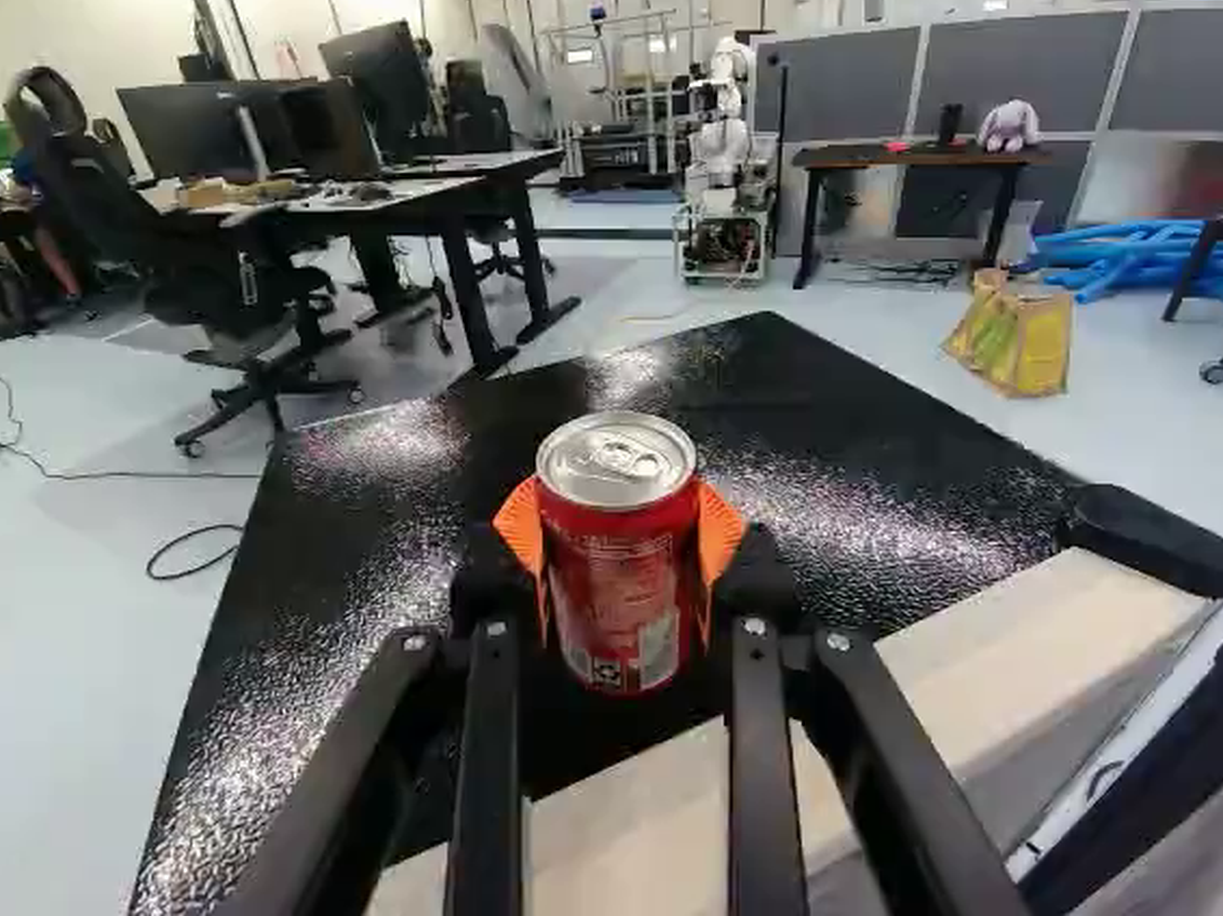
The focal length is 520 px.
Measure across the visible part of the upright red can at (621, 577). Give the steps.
Actual span ≈ 10.8 cm
Edge pixels: (612, 411), (628, 693)
Span in pixels = √((628 − 612)² + (693 − 411)²) = 282 px
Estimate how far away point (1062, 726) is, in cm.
19.8
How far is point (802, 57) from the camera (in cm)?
282.8
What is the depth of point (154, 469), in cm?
182.5
